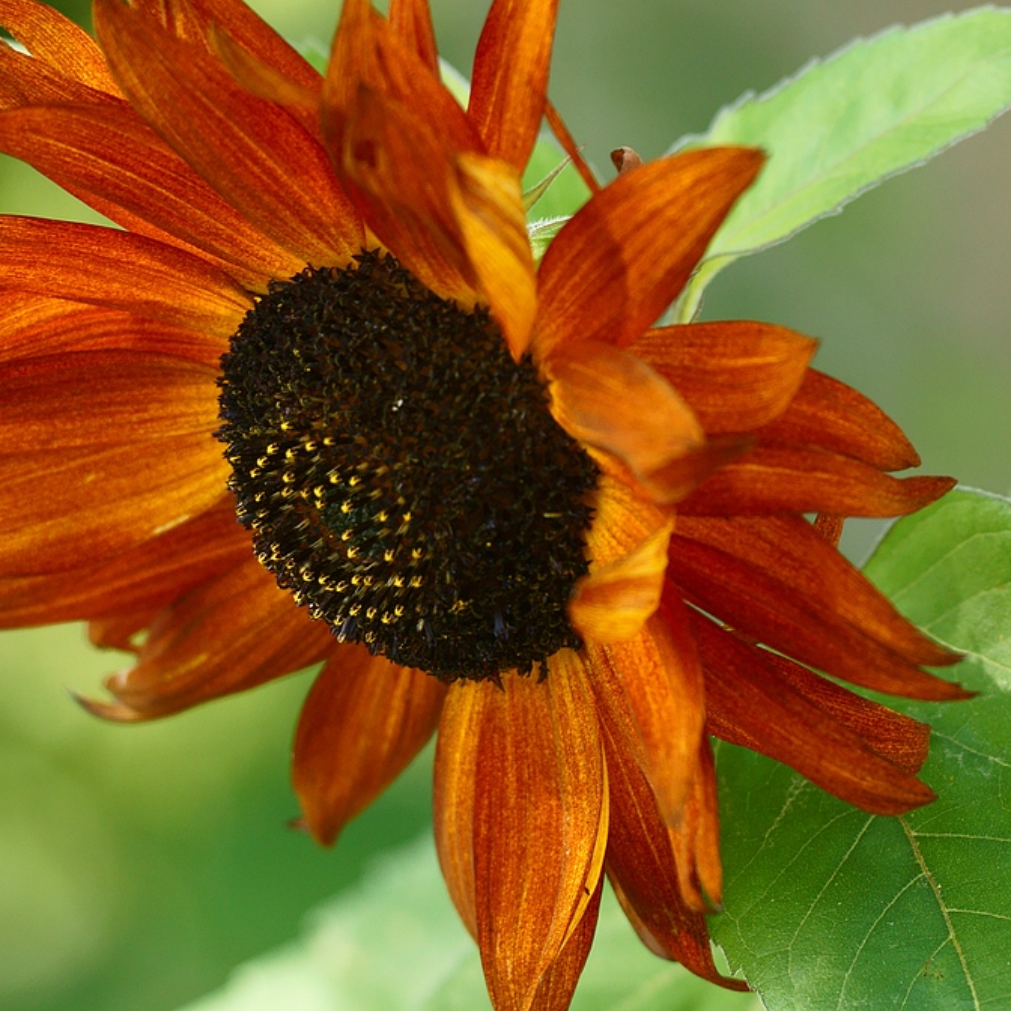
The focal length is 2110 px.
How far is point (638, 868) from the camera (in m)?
0.21
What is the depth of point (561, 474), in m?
0.21
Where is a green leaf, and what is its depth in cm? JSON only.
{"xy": [891, 110], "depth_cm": 23.4}
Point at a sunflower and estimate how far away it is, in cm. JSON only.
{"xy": [387, 444], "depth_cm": 21.5}
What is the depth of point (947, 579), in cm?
21.0
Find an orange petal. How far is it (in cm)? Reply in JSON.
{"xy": [21, 406], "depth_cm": 22.9}
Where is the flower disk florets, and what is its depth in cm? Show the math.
Position in the image: (405, 473)
Opposite edges: (273, 283), (537, 665)
Apparent span = √((537 − 273)² + (665 − 283)²) = 464 px
True span ≈ 4.8 cm
Depth = focal length × true span / apparent span = 2110 × 4.8 / 464 = 21.8 cm
